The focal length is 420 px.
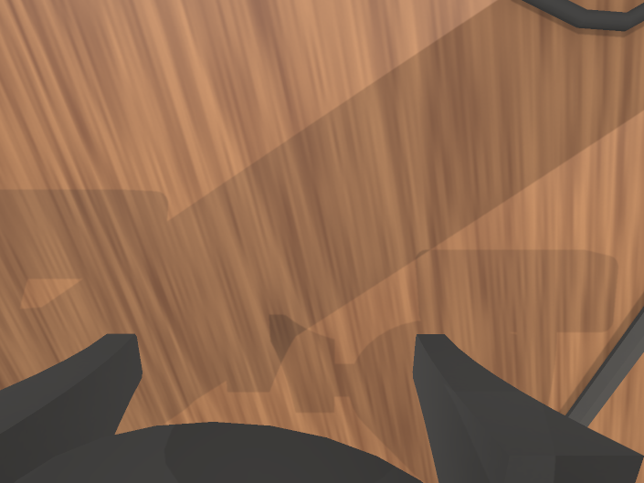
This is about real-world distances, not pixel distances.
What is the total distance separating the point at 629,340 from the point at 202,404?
193mm

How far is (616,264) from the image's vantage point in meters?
0.175

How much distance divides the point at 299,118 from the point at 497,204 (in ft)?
0.275

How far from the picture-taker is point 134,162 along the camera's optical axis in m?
0.160

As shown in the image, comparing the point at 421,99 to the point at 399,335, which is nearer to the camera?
the point at 421,99

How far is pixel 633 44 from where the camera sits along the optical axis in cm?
14.6

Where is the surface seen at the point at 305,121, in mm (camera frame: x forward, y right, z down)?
(155, -6, -44)

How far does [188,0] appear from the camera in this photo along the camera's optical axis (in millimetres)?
141

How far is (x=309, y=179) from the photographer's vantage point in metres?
0.163

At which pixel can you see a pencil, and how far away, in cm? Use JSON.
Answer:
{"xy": [612, 370], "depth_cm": 18.5}

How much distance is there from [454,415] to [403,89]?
11.5 centimetres

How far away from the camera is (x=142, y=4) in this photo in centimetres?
14.2

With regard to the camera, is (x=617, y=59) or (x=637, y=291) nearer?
(x=617, y=59)

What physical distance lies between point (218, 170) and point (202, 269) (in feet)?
0.142

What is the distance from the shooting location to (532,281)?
0.585 feet

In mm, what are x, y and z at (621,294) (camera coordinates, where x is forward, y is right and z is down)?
(180, 127, 22)

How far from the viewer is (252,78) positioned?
150 millimetres
